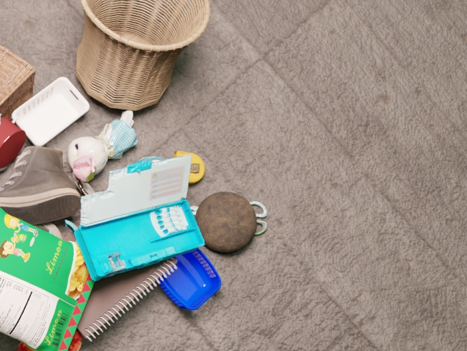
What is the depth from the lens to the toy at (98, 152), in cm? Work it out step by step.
Opposite edges: (133, 112), (72, 173)
Physical size across the line of sight ≈ 15.9 cm
Size in the image = √((133 − 72)² + (173 − 112)²) = 86 px
Focal length ≈ 630 px
Depth = focal length × physical size / size in the image = 630 × 15.9 / 86 = 116.5 cm
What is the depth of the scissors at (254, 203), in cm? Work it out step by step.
Opposite edges: (192, 206), (265, 232)
Physical size across the line of sight ≈ 15.1 cm
Size in the image = √((265 − 192)² + (232 − 206)²) = 77 px
Depth = focal length × physical size / size in the image = 630 × 15.1 / 77 = 123.5 cm
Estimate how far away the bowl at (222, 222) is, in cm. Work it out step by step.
Opposite edges: (195, 218), (257, 218)
Physical size across the line of sight ≈ 11.7 cm
Size in the image = 257 − 195 = 62 px
Depth = focal length × physical size / size in the image = 630 × 11.7 / 62 = 118.9 cm
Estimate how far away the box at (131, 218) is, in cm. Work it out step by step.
Opposite edges: (75, 237), (187, 199)
Physical size across the line of sight ≈ 20.0 cm
Size in the image = √((187 − 75)² + (237 − 199)²) = 118 px
Depth = focal length × physical size / size in the image = 630 × 20.0 / 118 = 106.8 cm
